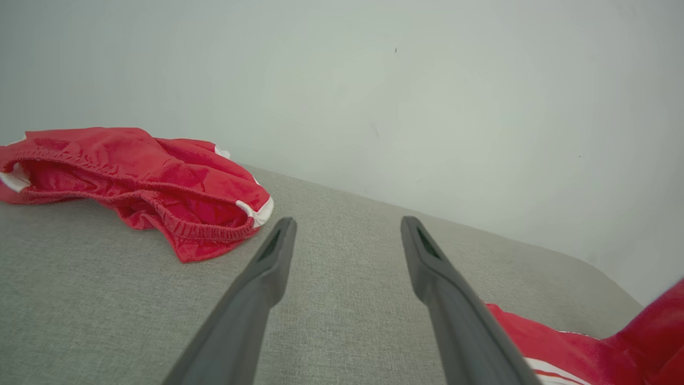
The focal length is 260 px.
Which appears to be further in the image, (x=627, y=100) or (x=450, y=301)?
(x=627, y=100)

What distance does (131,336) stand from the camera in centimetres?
15.8

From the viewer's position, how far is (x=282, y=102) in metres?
0.552

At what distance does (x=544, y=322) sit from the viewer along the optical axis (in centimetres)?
30.1

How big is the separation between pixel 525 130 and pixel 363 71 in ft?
1.354

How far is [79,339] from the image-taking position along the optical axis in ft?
0.482

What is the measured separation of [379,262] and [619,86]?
2.470 feet

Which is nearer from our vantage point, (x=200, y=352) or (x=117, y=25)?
(x=200, y=352)

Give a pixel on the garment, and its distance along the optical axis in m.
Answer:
(588, 347), 0.266 m

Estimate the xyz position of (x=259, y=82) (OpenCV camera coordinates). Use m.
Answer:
(-0.169, -0.249, 0.530)

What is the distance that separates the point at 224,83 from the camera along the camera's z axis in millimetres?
526

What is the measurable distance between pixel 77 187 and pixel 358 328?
257mm

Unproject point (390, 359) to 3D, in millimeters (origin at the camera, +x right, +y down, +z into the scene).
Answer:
(37, 120, 201)

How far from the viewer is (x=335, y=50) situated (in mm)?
512

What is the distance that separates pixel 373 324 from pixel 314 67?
49.2 centimetres

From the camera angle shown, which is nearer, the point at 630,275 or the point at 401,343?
the point at 401,343

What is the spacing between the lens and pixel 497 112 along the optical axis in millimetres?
590

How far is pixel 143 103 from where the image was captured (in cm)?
53.4
